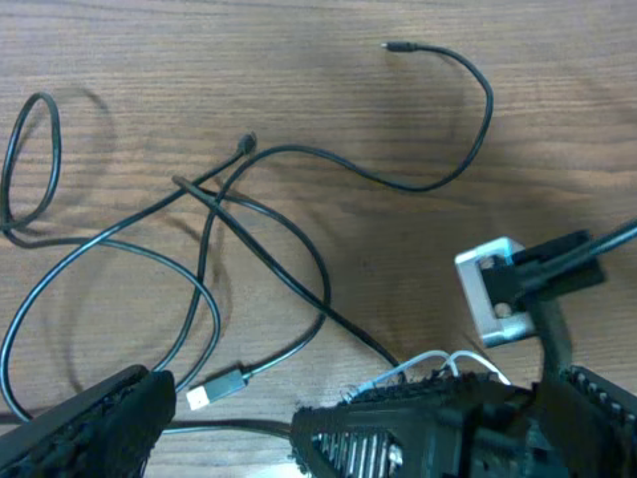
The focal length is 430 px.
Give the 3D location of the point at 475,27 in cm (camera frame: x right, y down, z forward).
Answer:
(13.9, -18.8, 36.9)

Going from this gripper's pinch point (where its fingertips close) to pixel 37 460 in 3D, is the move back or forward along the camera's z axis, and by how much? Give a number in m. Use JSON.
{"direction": "back", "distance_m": 0.028}

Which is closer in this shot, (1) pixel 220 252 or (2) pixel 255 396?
(2) pixel 255 396

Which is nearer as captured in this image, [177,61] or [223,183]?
[223,183]

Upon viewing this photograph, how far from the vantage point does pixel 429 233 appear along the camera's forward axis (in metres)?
0.328

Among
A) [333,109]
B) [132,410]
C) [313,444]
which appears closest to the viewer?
[132,410]

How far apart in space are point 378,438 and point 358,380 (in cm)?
15.9

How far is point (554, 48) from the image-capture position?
362 mm

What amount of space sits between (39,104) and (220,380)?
10.35 inches

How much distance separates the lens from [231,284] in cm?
32.4

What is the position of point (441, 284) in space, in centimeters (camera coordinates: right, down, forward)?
(9.3, 3.5, 31.9)

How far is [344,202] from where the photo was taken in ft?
1.101

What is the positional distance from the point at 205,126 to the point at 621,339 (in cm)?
36.3

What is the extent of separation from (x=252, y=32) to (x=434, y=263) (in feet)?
0.811

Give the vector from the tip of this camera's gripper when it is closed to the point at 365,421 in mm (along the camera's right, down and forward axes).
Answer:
(9, 33, 61)

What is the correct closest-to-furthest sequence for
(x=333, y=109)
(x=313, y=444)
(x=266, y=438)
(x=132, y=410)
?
(x=132, y=410)
(x=313, y=444)
(x=266, y=438)
(x=333, y=109)

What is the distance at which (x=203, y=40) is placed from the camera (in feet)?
1.221

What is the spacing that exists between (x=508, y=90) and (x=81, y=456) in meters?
0.380

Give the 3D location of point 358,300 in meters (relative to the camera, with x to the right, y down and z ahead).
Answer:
(0.031, 0.046, 0.318)

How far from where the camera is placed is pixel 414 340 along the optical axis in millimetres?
310

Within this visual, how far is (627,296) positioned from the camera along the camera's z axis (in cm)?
31.2

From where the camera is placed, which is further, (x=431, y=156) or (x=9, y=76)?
(x=9, y=76)

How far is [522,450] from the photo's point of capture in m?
0.132

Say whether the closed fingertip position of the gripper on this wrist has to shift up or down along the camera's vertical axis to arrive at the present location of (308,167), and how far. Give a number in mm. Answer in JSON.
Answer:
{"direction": "up", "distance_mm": 90}

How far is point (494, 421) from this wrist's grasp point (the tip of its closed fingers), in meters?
0.077

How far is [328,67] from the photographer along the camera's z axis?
0.364 m

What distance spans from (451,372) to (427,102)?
8.51 inches
